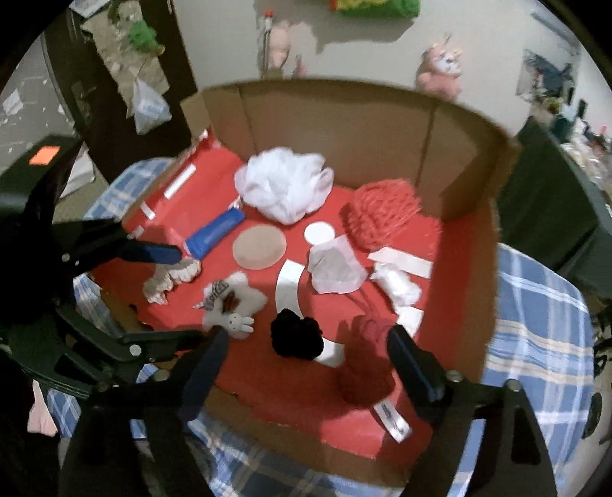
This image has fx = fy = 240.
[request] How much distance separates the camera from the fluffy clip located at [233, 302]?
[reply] Roughly 19.7 cm.
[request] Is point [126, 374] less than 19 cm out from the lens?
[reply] yes
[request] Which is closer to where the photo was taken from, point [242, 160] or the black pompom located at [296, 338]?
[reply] The black pompom located at [296, 338].
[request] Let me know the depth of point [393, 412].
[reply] It's roughly 12.9 cm from the lens.
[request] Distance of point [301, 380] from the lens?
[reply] 17.0 cm or so.
